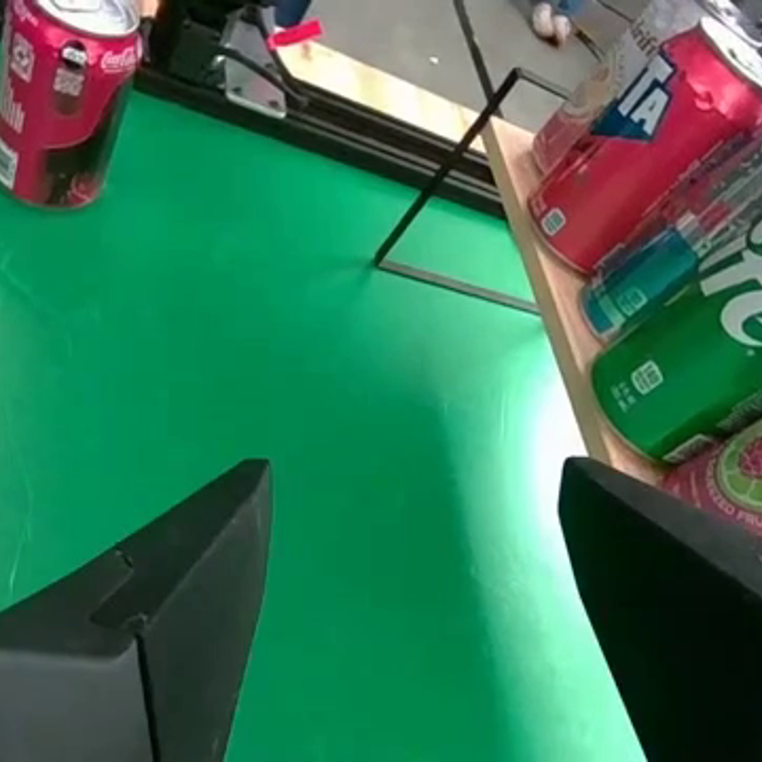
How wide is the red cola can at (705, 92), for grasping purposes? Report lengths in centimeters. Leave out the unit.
4.9

